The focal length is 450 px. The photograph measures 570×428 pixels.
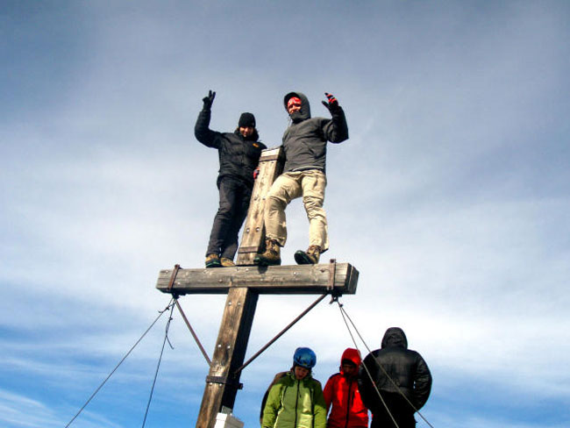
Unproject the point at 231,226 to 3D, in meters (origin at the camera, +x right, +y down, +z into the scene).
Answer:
(-0.79, 0.19, 6.69)

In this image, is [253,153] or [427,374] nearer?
[427,374]

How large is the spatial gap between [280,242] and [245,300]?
0.92 metres

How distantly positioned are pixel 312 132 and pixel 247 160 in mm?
1162

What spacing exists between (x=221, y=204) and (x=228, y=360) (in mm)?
2520

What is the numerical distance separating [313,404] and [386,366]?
2.86 ft

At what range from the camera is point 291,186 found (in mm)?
6023

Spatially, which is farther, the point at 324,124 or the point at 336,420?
the point at 324,124

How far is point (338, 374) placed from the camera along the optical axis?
16.9 ft

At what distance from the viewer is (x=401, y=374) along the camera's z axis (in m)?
4.68

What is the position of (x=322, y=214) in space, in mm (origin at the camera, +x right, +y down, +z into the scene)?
(477, 6, 5754)

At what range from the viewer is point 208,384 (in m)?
4.86

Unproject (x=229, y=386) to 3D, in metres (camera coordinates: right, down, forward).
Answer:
(-0.59, 1.83, 4.77)

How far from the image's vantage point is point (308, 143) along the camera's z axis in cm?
636

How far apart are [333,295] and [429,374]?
128 centimetres

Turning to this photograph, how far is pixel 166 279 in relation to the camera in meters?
5.98

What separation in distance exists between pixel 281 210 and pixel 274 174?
73 centimetres

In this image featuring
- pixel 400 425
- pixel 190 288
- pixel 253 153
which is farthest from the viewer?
pixel 253 153

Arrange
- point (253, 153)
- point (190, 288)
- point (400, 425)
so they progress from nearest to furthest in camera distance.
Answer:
point (400, 425) → point (190, 288) → point (253, 153)

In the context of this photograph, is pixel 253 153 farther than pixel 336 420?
Yes

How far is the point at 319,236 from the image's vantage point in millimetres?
5531

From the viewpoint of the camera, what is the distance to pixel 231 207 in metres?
6.62

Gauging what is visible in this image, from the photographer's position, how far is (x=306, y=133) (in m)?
6.46
